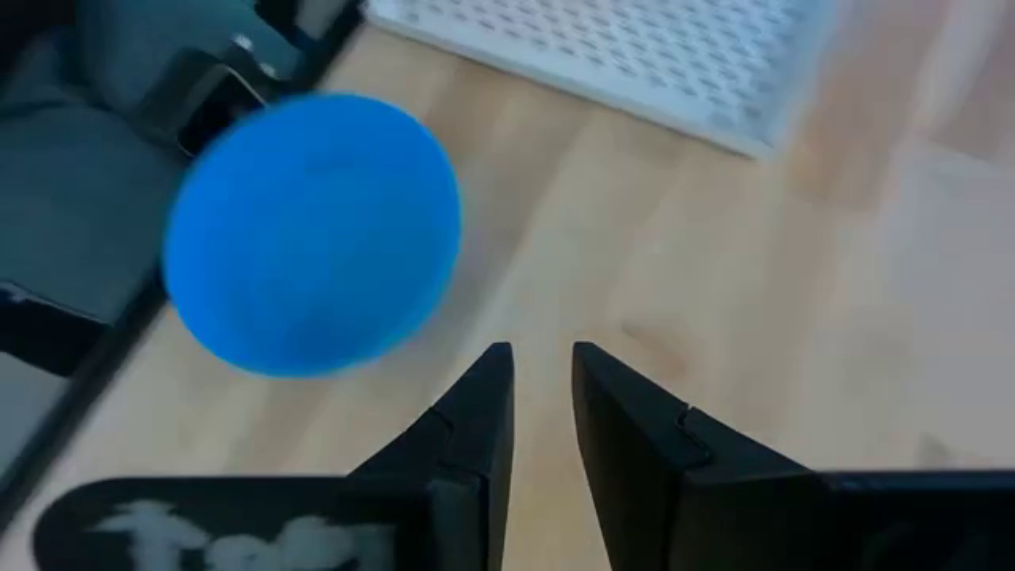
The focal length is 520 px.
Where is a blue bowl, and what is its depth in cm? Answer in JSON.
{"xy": [311, 233], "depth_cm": 24.6}
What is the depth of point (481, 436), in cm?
6.7
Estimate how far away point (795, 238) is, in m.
0.226
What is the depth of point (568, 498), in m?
0.203
